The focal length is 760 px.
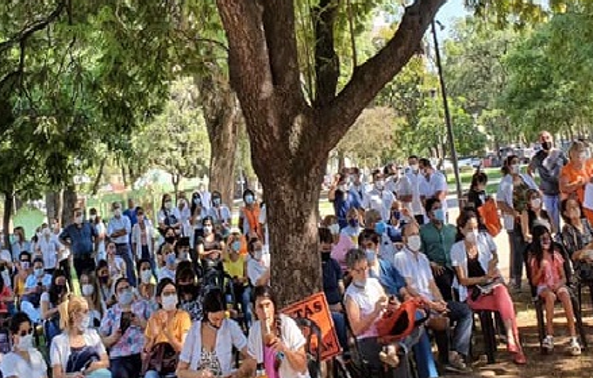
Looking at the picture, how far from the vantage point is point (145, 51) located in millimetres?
9307

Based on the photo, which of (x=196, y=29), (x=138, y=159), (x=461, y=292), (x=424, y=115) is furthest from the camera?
(x=424, y=115)

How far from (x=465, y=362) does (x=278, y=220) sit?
2587mm

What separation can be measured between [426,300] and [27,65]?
5.53m

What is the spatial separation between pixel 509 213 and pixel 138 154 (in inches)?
1208

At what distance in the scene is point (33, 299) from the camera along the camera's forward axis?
12.0 meters

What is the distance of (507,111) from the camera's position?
4041 cm

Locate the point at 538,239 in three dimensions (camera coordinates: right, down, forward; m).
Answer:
(2.51, 0.52, 8.32)

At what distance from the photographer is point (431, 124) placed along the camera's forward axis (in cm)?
5634

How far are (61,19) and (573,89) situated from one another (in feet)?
92.8

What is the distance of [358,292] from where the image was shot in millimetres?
7146

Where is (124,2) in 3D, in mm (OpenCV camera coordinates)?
(-2306, -2517, 10001)

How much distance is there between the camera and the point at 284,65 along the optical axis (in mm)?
7276

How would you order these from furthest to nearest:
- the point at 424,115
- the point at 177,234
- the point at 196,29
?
1. the point at 424,115
2. the point at 177,234
3. the point at 196,29

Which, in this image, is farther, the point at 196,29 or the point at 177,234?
the point at 177,234

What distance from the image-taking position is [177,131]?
4110 centimetres

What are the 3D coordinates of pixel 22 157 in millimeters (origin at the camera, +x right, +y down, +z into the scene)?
(-3143, -358, 8545)

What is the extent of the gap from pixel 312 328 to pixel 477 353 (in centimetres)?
294

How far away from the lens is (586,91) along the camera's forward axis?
2963 centimetres

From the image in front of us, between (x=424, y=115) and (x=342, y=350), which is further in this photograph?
(x=424, y=115)

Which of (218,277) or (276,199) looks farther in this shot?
(218,277)

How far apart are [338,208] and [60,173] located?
753 centimetres

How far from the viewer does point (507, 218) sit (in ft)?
38.9
